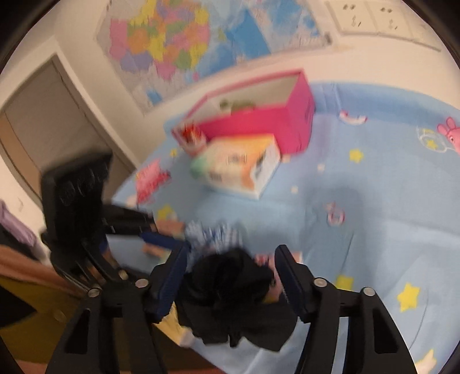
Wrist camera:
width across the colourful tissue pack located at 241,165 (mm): 123
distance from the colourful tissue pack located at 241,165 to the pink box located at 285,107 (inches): 4
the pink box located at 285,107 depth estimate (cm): 20
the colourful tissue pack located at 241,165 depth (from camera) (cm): 23
